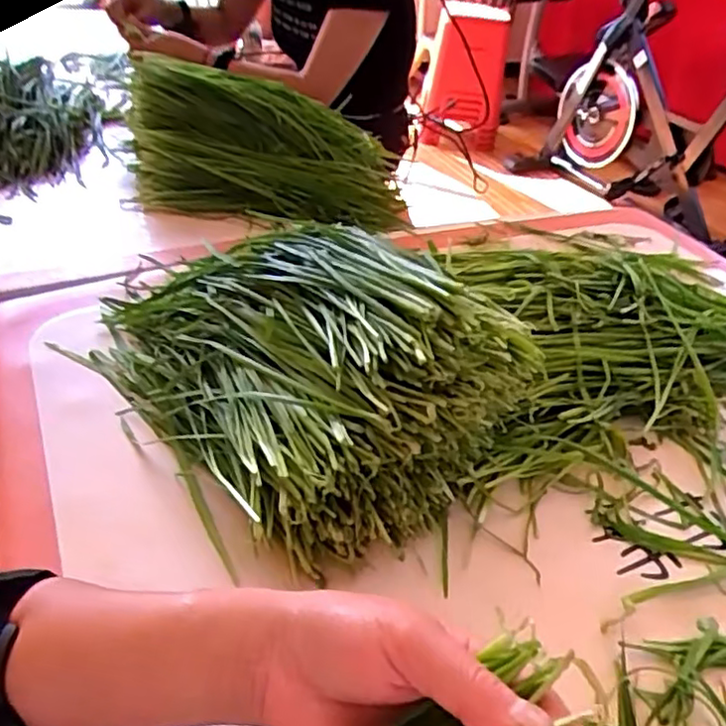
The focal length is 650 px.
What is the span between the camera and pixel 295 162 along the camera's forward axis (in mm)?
764

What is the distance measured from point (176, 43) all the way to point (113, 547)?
0.886m

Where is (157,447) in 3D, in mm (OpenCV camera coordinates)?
(-145, 60, 460)

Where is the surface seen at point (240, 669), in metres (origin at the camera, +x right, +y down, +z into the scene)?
(-0.049, 0.124, 0.264)

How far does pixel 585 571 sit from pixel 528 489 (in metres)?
0.068

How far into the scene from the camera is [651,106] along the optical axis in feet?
7.903

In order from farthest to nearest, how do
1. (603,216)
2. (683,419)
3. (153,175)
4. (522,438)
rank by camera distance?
(603,216)
(153,175)
(683,419)
(522,438)

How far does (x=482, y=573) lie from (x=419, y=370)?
136mm

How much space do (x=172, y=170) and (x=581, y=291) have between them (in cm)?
46.8

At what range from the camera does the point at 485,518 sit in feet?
1.413

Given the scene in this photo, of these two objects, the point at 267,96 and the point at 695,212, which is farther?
the point at 695,212

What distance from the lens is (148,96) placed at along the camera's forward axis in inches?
30.23

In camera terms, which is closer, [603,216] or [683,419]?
[683,419]

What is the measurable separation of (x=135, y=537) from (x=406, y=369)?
204 mm

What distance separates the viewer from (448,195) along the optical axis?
254.3 cm

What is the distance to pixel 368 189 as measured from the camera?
0.781m

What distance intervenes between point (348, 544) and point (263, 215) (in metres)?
0.453

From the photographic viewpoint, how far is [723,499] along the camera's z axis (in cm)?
47.4

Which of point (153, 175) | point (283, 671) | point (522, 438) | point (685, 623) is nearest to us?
point (283, 671)

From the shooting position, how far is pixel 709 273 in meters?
0.765

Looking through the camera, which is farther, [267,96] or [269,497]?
[267,96]

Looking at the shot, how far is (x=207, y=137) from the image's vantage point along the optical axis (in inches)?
29.93

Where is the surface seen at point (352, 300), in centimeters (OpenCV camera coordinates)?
(-0.7, -4.1, 42.1)
